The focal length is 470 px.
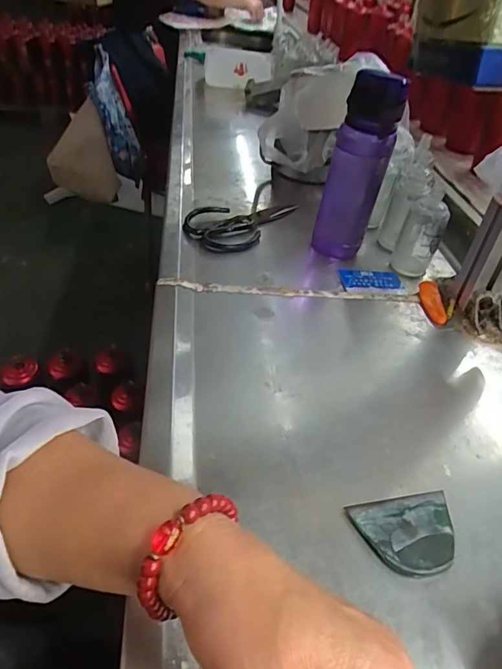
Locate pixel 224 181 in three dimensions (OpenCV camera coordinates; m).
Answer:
(-0.046, -0.264, 0.819)

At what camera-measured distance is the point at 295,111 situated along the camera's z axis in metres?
0.73

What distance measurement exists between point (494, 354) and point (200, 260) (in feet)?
1.25

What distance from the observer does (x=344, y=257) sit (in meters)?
0.67

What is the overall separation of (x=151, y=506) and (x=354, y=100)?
0.53 metres

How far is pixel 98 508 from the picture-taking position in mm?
208

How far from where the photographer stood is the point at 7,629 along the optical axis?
38.1cm

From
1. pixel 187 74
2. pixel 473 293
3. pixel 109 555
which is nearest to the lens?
pixel 109 555

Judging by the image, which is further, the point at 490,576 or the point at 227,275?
the point at 227,275

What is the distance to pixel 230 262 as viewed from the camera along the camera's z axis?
64.2 cm

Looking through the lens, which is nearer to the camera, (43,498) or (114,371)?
(43,498)

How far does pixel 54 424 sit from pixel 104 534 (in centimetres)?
7.3

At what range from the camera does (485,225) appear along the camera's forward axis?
54.9cm

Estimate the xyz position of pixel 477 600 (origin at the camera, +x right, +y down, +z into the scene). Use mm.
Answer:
(156, 184, 327)

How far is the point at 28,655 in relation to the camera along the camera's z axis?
14.69 inches

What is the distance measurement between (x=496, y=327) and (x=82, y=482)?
0.53 m

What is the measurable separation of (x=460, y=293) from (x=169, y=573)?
1.696ft

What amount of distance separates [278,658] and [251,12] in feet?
8.79

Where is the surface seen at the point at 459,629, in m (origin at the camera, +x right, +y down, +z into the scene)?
(0.137, 0.194, 0.311)

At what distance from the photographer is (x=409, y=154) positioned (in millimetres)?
753

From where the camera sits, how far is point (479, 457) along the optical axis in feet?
1.41

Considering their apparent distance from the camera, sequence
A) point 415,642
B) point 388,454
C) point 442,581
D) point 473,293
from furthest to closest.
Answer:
point 388,454
point 473,293
point 442,581
point 415,642

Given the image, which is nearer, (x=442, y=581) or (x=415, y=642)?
(x=415, y=642)
